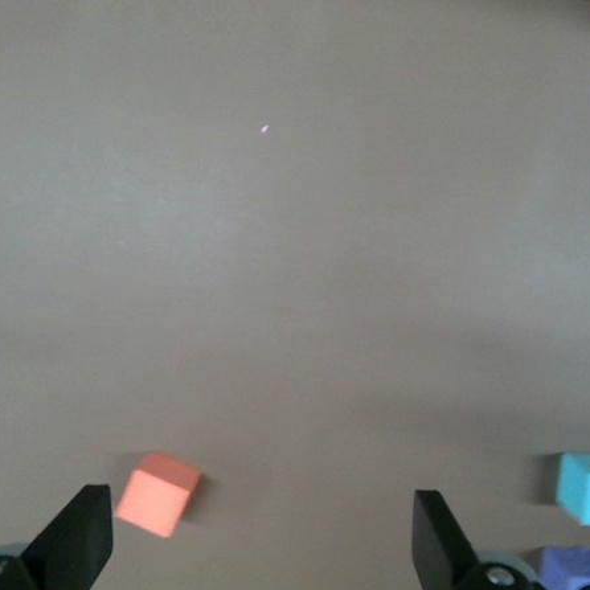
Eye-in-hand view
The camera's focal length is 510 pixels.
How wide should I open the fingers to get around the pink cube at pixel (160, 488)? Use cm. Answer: 6.6 cm or so.
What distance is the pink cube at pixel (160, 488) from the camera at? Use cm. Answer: I'd estimate 55.4 cm.
